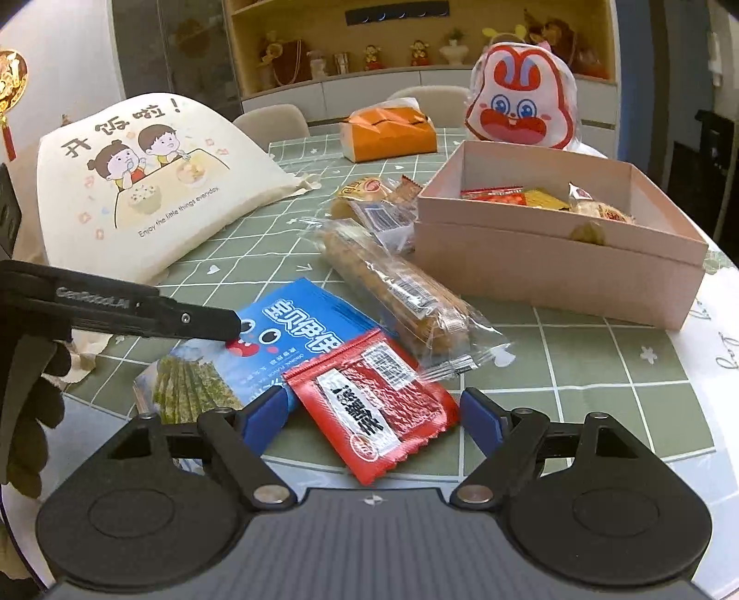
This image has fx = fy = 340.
[request] Is the distance from the camera to the counter at [599, 364] smaller than the distance from the camera to the spot at pixel [139, 308]? (Y/N)
[reply] N
[request] What's the distance between the blue seaweed bag at [258, 351] and the red packet at [374, 405]? [meters]
[reply] 0.084 m
[request] Can you tell if the pink box at [554, 249] is closer to the camera than the spot at pixel [167, 174]? (Y/N)
[reply] Y
[request] Which of the red packet at [374, 405] and the blue seaweed bag at [258, 351] is the camera farther from?
[reply] the blue seaweed bag
